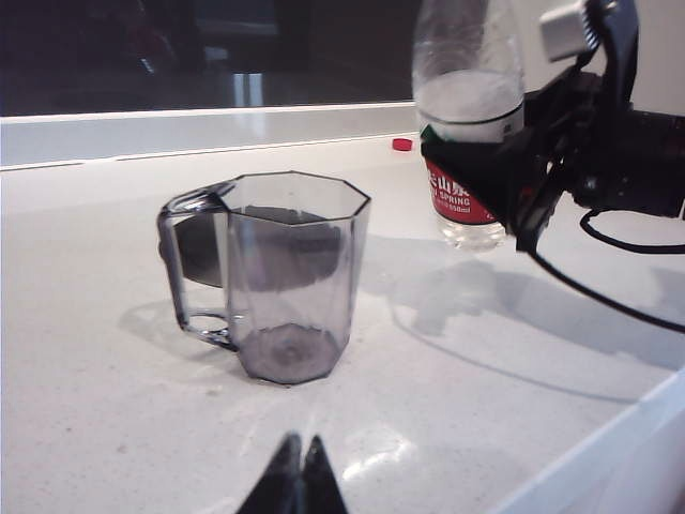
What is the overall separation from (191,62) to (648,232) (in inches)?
23.76

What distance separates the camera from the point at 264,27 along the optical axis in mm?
694

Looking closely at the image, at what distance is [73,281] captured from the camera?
1.161ft

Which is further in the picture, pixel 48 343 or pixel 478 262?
pixel 478 262

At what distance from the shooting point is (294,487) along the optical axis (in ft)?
0.707

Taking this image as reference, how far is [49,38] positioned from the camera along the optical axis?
1.818 ft

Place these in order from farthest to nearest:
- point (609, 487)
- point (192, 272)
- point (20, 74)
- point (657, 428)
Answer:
1. point (20, 74)
2. point (192, 272)
3. point (657, 428)
4. point (609, 487)

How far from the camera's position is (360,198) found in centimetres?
26.6

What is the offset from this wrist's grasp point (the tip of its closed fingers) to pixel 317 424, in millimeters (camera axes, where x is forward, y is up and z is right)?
(155, -47, -8)

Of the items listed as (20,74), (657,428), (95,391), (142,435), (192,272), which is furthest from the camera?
(20,74)

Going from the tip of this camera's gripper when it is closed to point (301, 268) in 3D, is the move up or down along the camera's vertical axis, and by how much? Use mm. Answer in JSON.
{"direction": "up", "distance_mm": 33}

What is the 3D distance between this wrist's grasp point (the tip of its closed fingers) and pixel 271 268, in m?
0.150

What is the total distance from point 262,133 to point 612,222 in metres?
0.492

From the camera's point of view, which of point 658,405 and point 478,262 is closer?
point 658,405

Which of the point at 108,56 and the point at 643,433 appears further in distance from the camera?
the point at 108,56

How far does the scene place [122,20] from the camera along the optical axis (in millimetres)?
589

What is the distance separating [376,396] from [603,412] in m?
0.128

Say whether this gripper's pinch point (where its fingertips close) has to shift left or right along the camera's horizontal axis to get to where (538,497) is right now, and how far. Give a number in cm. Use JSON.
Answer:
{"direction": "right", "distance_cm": 9.7}

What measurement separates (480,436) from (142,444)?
166 millimetres

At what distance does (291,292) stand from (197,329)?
2.77 inches

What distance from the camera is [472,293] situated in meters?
0.385

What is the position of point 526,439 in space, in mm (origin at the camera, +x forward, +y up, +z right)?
(252, -93, 90)

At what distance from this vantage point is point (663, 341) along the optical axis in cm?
34.6

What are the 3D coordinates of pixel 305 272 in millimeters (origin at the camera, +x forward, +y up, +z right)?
(242, -7, -23)

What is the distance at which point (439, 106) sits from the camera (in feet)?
1.026

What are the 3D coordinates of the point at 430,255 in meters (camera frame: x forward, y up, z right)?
(0.444, 0.003, 0.072)

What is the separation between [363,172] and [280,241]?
1.484 ft
